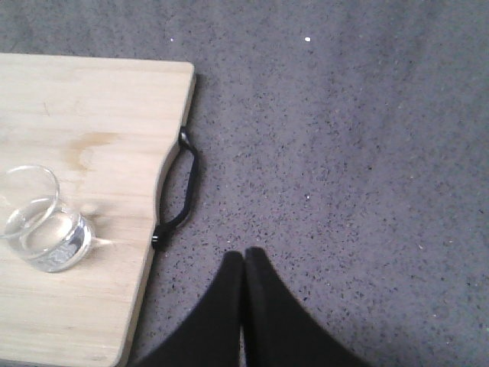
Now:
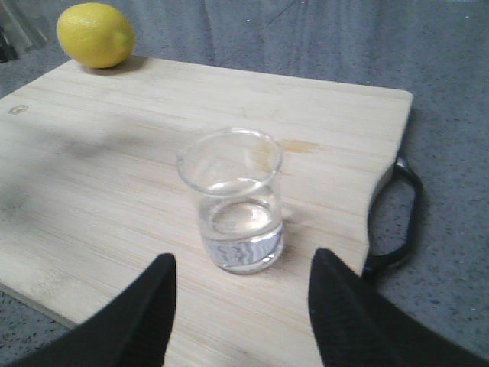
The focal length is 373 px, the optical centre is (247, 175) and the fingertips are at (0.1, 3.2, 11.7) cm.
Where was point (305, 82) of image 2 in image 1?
[101, 63]
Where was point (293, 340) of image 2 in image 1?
[103, 308]
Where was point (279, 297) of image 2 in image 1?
[91, 280]
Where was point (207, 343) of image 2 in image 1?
[40, 331]
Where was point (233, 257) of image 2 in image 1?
[51, 263]
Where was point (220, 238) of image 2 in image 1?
[35, 253]
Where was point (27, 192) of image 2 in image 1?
out of view
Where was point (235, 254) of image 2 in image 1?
[52, 260]
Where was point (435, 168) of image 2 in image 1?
[213, 133]
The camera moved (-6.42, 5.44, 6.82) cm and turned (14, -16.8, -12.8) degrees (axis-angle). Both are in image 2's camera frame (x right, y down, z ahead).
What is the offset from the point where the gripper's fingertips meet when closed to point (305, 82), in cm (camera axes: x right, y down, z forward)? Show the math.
Match in image 1: (101, 63)
Lens distortion: small
With the camera's turn undone = (101, 63) rotated by (-14, 16.8, 12.8) degrees = (236, 146)
Parallax in x = 236 - 305 = -69 px
Pixels from centre = 236 - 247 = -11 px
Depth = (focal length * move right - pixels from centre * move ahead) / parallax = (373 * (-6.42) - (-11) * 6.82) / (-69) = (-2394.66 - (-75.02)) / (-69) = -2319.64 / (-69) = 33.6 cm
Right of the camera = (x - centre x) * depth / focal length = (305 - 247) * 33.6 / 373 = 5.2 cm
Down from the camera = (y - centre y) * depth / focal length = (82 - 175) * 33.6 / 373 = -8.4 cm
From the fingertips = (right, down, depth) - fingertips = (5.2, -8.4, 33.6) - (0.1, 3.2, 11.7) = (5.1, -11.6, 21.9) cm
Between the fingers? no
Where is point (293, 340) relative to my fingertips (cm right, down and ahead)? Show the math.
Match in image 1: (103, 308)
Lens distortion: small
With the camera's turn undone = (103, 308) rotated by (-14, 16.8, 12.8) degrees = (173, 380)
Parallax in x = 173 - 293 = -120 px
Pixels from centre = 173 - 247 = -74 px
Depth = (focal length * move right - pixels from centre * move ahead) / parallax = (373 * (-6.42) - (-74) * 6.82) / (-120) = (-2394.66 - (-504.68)) / (-120) = -1889.98 / (-120) = 15.7 cm
Right of the camera = (x - centre x) * depth / focal length = (293 - 247) * 15.7 / 373 = 1.9 cm
Down from the camera = (y - centre y) * depth / focal length = (340 - 175) * 15.7 / 373 = 6.9 cm
From the fingertips = (right, down, depth) - fingertips = (1.9, 6.9, 15.7) - (0.1, 3.2, 11.7) = (1.8, 3.7, 4.0) cm
Between the fingers? no
